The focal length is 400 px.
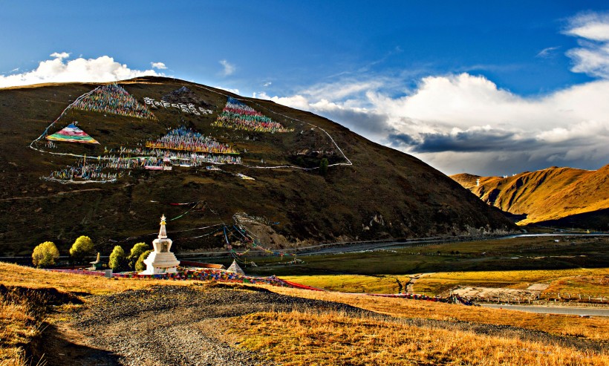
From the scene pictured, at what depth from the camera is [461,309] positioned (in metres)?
33.7

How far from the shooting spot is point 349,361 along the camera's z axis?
13.5 meters

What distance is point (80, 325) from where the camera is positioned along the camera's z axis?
17266 mm

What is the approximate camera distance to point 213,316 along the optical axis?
64.4 ft

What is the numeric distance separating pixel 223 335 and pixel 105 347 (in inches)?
169

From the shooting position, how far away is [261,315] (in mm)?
19172

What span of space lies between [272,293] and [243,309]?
7720mm

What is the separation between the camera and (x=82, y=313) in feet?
63.1

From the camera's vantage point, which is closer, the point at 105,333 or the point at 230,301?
the point at 105,333

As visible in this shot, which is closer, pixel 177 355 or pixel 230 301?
pixel 177 355

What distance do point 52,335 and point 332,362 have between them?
10528mm

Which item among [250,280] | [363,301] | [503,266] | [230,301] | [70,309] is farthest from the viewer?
[503,266]

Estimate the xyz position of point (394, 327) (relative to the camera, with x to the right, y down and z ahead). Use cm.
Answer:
(442, 705, 1936)

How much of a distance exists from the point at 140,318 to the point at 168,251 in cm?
2642

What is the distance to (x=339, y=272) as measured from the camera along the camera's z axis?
7569 cm

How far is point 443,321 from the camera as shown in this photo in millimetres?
25172

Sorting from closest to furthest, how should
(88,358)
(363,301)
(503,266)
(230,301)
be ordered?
(88,358)
(230,301)
(363,301)
(503,266)

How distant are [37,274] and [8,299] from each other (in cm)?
1483

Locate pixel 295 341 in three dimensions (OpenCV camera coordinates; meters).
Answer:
(-0.36, 6.13, 15.26)

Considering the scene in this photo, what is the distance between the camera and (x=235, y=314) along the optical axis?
19.9 metres

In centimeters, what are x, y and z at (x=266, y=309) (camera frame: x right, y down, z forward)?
(-201, 681, 2120)

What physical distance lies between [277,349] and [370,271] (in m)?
64.5

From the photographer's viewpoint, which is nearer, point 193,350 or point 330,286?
point 193,350
